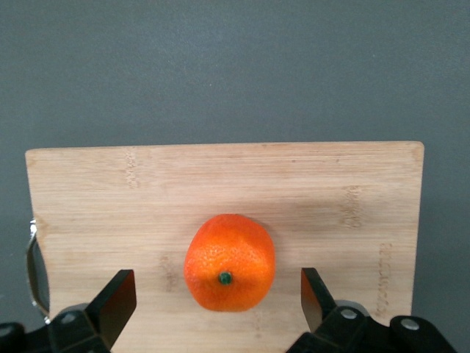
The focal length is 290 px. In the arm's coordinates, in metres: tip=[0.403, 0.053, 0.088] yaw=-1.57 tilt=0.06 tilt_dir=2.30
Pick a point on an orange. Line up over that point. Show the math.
Orange: at (229, 260)
Where the gripper would land: (223, 268)
Error right in the picture ≈ 0.004 m
Error up in the picture ≈ 0.004 m
Picture right, in the arm's axes = (cos(yaw), sin(yaw)) = (cos(-1.57), sin(-1.57)) = (0.001, -1.000)
Picture up, in the arm's axes = (-sin(yaw), cos(yaw)) = (1.000, 0.001)
Move = error right * picture right + error up * picture up = 0.004 * (0.001, -1.000) + 0.004 * (1.000, 0.001) = (0.004, -0.004) m
Target = tip + move = (0.403, 0.053) + (0.004, -0.004) = (0.407, 0.049) m
Length of the move = sqrt(0.004^2 + (-0.004)^2) = 0.006 m
Already lined up (within 0.02 m)? 0.006 < 0.02, so yes
